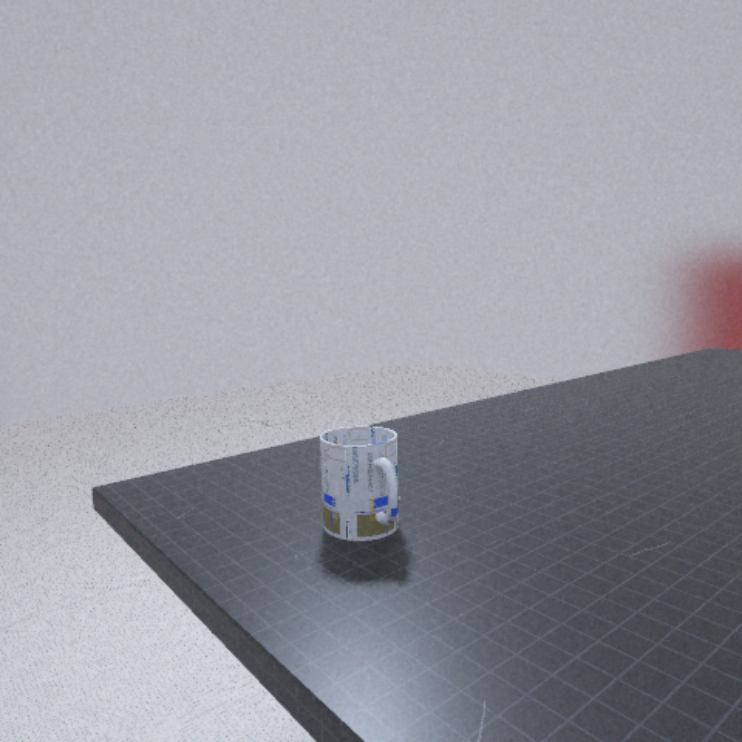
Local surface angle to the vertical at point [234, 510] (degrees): 90
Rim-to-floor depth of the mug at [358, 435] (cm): 9
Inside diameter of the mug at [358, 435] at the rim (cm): 7
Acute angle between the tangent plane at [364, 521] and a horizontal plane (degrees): 90
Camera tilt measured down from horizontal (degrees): 9
